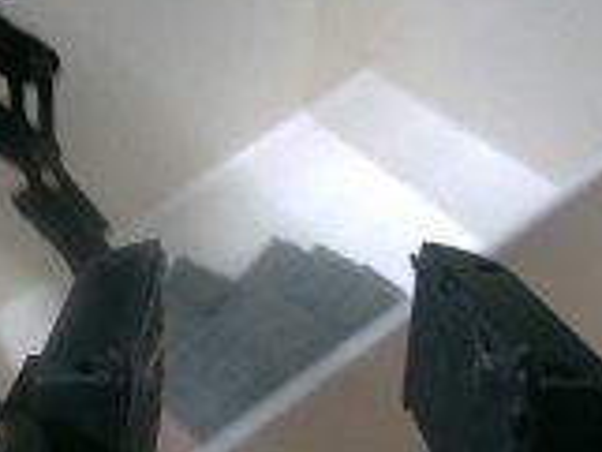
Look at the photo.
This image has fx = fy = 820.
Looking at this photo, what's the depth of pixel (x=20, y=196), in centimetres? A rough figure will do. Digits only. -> 20
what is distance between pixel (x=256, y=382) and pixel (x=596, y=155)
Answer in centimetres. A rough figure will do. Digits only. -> 17
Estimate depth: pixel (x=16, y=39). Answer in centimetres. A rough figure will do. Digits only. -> 19
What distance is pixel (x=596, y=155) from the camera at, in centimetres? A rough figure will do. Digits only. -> 35
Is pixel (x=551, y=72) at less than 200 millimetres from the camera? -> No.
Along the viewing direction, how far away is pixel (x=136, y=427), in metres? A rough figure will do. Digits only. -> 0.08
